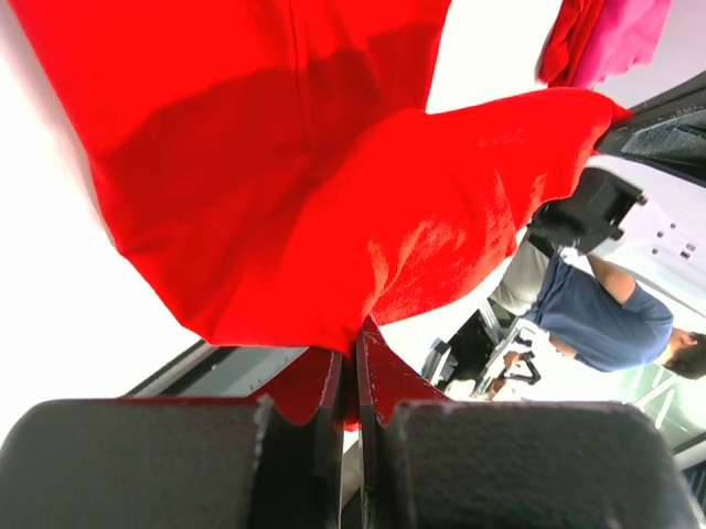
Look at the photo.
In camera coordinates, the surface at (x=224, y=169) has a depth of 20.1 cm.
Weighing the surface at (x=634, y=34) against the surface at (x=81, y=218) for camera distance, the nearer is the surface at (x=81, y=218).
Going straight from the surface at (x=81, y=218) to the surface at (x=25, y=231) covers 1.8 cm.
